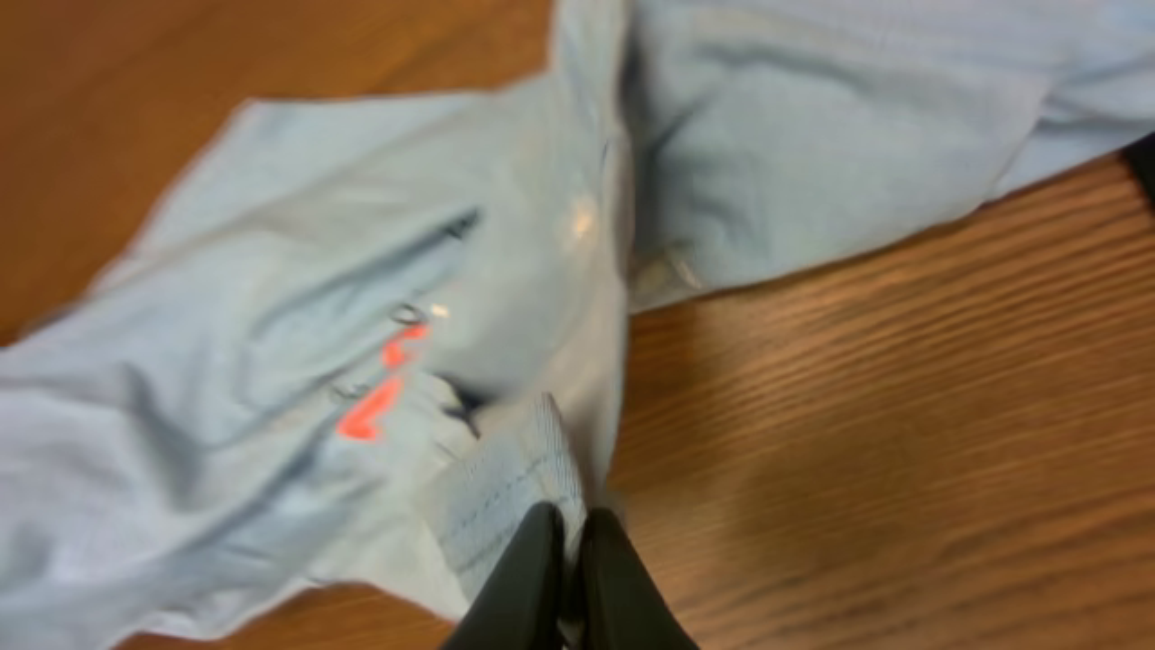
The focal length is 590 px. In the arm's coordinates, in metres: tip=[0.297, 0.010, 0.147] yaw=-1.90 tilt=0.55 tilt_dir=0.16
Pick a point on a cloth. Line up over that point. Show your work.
Cloth: pixel (275, 416)
Spot straight below the gripper: (677, 423)
Error right in the picture ≈ -0.198 m
Error up in the picture ≈ -0.003 m
Picture right, in the arm's axes = (cos(yaw), sin(yaw)) = (cos(-1.90), sin(-1.90)) = (-0.323, -0.946)
Picture up, in the arm's axes = (-sin(yaw), cos(yaw)) = (0.946, -0.323)
Move = error right × picture right + error up × picture up = -0.198 × (-0.323, -0.946) + (-0.003) × (0.946, -0.323) = (0.061, 0.188) m
Target = tip + move = (0.297, 0.010) + (0.061, 0.188) = (0.358, 0.198) m
Length of the move = √(0.061² + 0.188²) = 0.198 m
Lined up before the move (within 0.02 m)? 0.198 ≥ 0.02, so no
